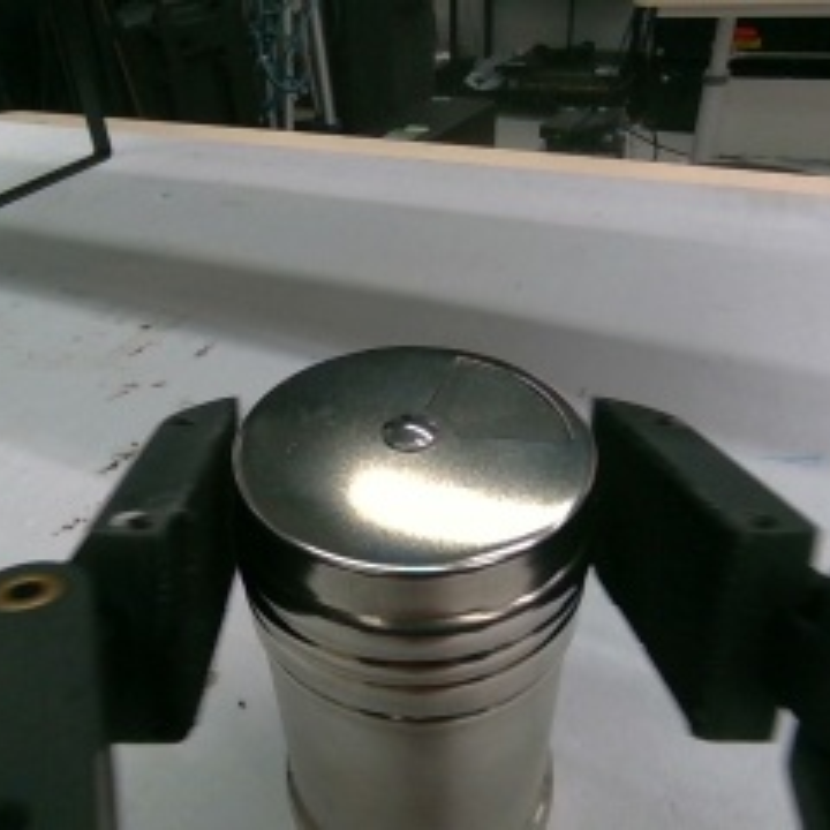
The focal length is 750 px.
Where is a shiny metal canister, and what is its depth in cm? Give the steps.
Position in the image: (413, 458)
Endpoints: (247, 587), (579, 587)
Span in the image = 579 - 247 = 332 px
Real span ≈ 3.5 cm
Depth = focal length · real span / span in the image = 750 · 3.5 / 332 = 7.9 cm
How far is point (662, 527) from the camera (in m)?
0.080
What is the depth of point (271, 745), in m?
0.141
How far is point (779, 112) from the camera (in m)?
1.434
